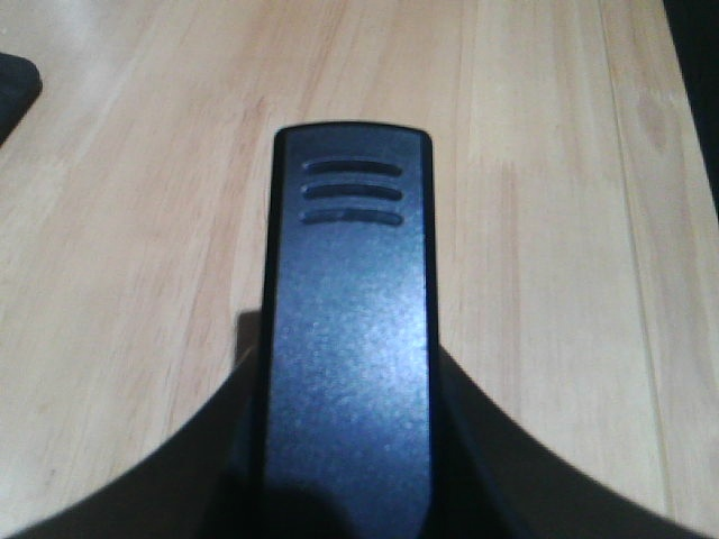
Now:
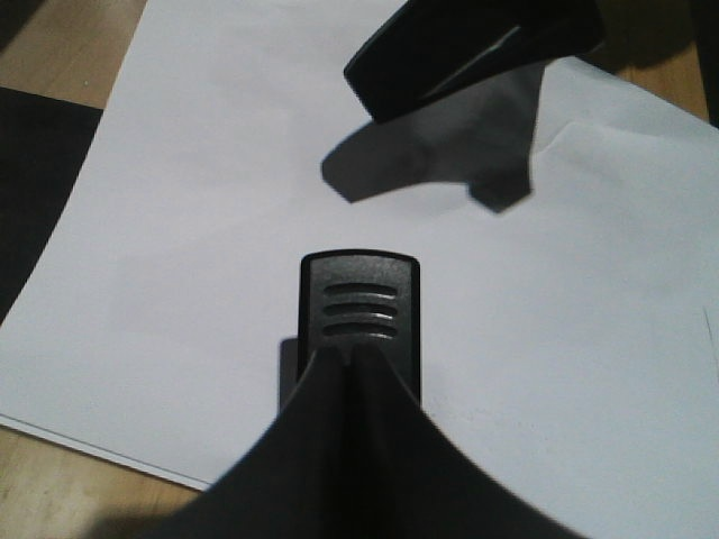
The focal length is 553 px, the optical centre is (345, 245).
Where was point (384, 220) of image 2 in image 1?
hidden
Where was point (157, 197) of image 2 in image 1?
[83, 154]
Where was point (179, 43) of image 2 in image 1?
out of view
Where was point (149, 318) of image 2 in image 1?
[67, 289]
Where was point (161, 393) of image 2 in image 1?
[77, 376]
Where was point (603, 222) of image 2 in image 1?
[584, 188]
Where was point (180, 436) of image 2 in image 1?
[99, 426]
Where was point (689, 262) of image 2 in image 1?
[676, 229]
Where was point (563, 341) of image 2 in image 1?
[546, 313]
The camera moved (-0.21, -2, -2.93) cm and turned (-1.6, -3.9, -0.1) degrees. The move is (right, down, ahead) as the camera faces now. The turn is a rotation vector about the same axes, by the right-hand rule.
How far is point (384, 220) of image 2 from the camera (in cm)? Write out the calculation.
Same point in image 1: hidden, so can't triangulate
Depth ≈ 25.5 cm
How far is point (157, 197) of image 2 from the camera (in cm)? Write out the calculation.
Same point in image 1: (83, 154)
Lens distortion: small
Without the rotation = (83, 154) rotated by (1.6, 3.9, 0.1) degrees = (127, 141)
Disparity in y = 141 - 197 = -56 px
Pixels from centre = 141 - 245 = -104 px
Depth = (focal length * move down - pixels from centre * move ahead) / disparity = (553 * (-2) - (-104) * (-2.93)) / (-56) = (-1106 - 304.72) / (-56) = -1410.72 / (-56) = 25.2 cm
